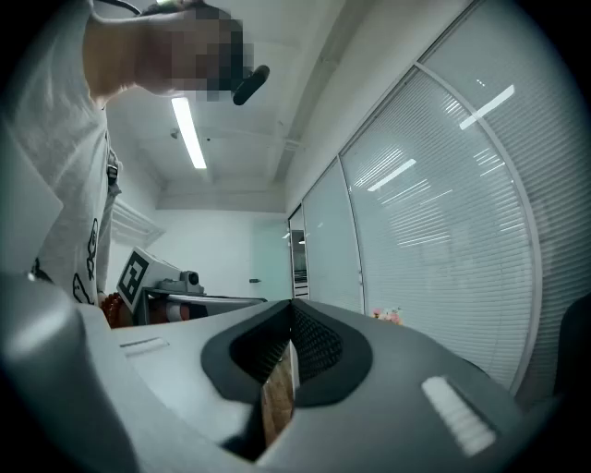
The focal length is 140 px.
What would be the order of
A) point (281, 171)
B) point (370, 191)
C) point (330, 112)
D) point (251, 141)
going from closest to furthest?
point (370, 191) < point (330, 112) < point (251, 141) < point (281, 171)

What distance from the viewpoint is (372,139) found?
3.094 ft

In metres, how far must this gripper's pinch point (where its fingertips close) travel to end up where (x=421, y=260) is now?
0.918

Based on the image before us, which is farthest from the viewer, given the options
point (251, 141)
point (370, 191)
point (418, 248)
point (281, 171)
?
point (281, 171)

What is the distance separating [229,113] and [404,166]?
2454 millimetres

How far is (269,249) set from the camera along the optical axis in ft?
9.756

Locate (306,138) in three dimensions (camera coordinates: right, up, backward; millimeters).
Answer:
(222, 1638, -2153)

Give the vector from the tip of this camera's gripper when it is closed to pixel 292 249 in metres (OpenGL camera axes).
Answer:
(-0.018, -0.340, -2.998)

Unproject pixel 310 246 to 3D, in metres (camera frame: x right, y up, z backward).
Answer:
(0.257, -0.205, -2.049)

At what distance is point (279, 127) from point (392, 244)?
228.7 centimetres

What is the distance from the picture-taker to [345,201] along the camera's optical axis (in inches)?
51.51

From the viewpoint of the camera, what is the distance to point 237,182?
3191mm

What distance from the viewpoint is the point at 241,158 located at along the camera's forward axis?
2.676 metres

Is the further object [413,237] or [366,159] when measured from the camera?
[366,159]

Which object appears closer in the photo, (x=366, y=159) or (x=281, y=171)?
(x=366, y=159)

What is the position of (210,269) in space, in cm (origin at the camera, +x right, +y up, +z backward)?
(-169.0, -75.1, -254.6)

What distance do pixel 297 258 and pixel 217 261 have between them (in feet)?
5.629

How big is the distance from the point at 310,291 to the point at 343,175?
164.5 centimetres

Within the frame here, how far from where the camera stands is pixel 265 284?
277.4cm

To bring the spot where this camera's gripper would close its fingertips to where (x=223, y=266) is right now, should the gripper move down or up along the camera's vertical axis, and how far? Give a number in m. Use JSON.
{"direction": "down", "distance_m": 0.644}

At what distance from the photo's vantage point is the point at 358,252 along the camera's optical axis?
1.122 meters

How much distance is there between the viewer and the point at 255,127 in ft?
6.696

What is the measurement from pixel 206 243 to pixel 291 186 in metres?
2.179

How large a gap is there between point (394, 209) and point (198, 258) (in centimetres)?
322.6

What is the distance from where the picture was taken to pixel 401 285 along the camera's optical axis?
742 millimetres

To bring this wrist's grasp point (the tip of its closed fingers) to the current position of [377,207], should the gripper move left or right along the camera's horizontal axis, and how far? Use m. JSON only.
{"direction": "right", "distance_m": 0.644}

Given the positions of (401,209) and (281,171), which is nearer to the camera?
(401,209)
